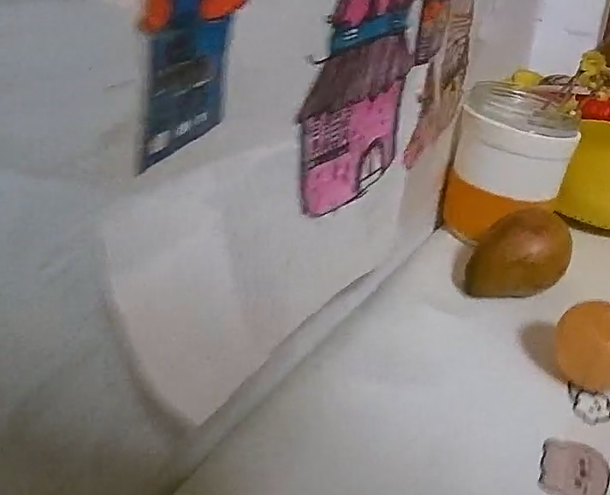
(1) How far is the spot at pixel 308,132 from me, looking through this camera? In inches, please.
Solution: Approx. 9.3 inches.
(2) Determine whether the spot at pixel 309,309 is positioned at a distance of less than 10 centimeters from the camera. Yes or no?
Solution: No.
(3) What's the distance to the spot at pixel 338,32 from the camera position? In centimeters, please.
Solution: Approx. 22.5 centimeters.
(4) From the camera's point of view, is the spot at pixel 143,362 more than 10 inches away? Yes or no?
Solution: No.
